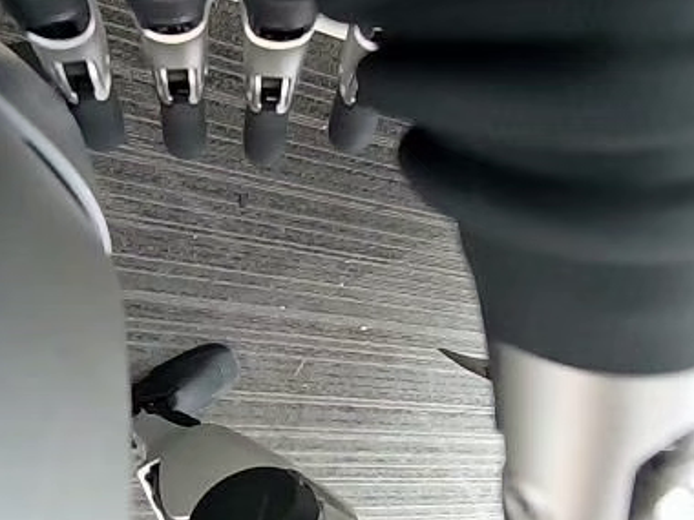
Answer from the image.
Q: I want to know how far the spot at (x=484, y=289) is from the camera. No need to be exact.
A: It's 8 cm away.
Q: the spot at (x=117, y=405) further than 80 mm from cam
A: Yep.
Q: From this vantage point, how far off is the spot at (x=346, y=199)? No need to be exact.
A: Maybe 67 cm.
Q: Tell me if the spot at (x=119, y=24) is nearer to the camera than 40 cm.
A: Nope.
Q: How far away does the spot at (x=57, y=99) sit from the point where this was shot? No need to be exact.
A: 13 cm from the camera.
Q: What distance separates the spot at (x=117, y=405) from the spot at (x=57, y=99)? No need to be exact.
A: About 8 cm.
